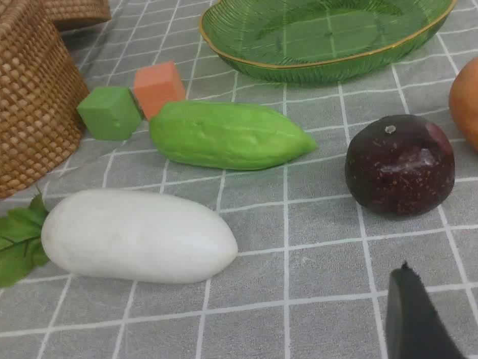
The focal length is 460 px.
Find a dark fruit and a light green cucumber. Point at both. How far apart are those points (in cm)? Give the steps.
Dark fruit: at (400, 153), depth ~ 25.6 cm
Light green cucumber: at (238, 136), depth ~ 31.5 cm
Gap in the image plane ~ 9.7 cm
Depth gap = 31.5 - 25.6 = 5.9 cm
Distance = sqrt(gap in the image plane**2 + depth gap**2) = sqrt(9.7**2 + 5.9**2) = 11.4 cm
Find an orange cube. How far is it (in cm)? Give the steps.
Pixel: (158, 89)
Edges: (136, 97), (180, 78)
Size in the image = sqrt((180 - 136)**2 + (97 - 78)**2) = 48 px
Actual size ~ 4.3 cm
Distance from the camera = focal length * actual size / size in the image = 460 * 4.3 / 48 = 41.2 cm
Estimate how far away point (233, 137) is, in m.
0.316
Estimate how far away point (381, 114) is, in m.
0.363
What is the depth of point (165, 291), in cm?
28.2
